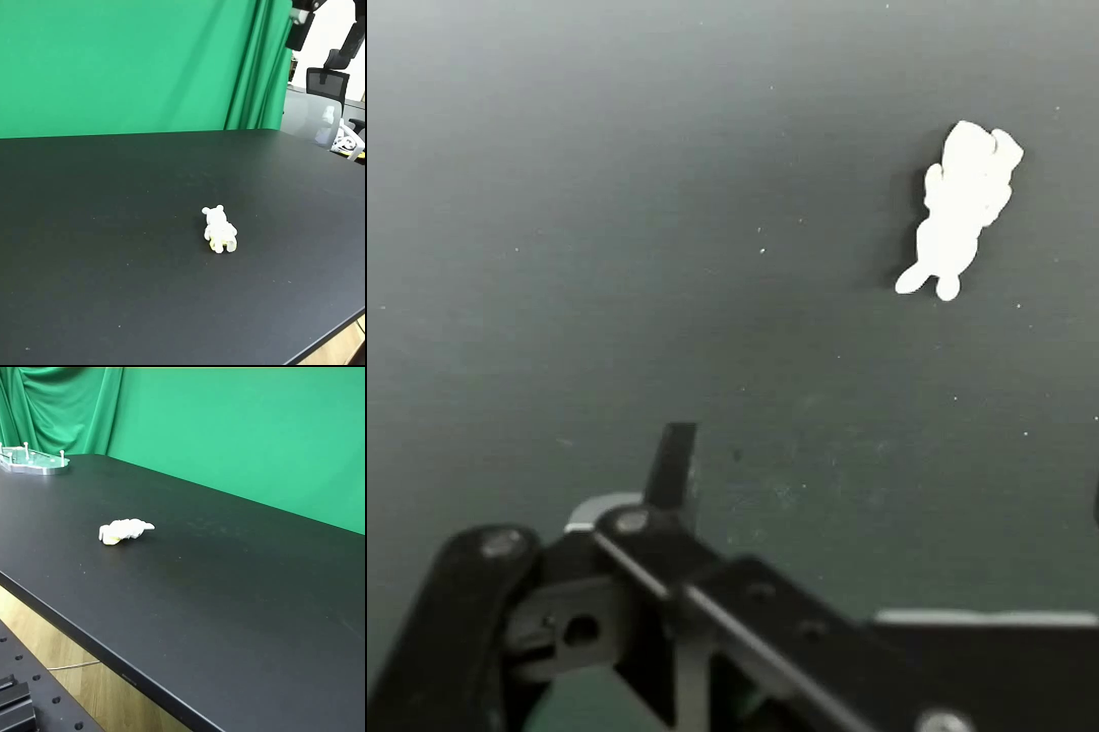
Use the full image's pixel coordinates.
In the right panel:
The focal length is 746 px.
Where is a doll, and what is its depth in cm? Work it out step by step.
Pixel: (957, 208)
Edge pixels: (936, 295), (984, 129)
Span in pixels = sqrt((984 - 936)^2 + (295 - 129)^2) = 173 px
Actual span: about 9.3 cm
Distance from the camera = focal length * actual span / span in pixels = 746 * 9.3 / 173 = 40.1 cm
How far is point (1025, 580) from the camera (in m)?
0.559
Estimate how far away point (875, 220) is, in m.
0.427
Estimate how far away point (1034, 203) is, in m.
0.420
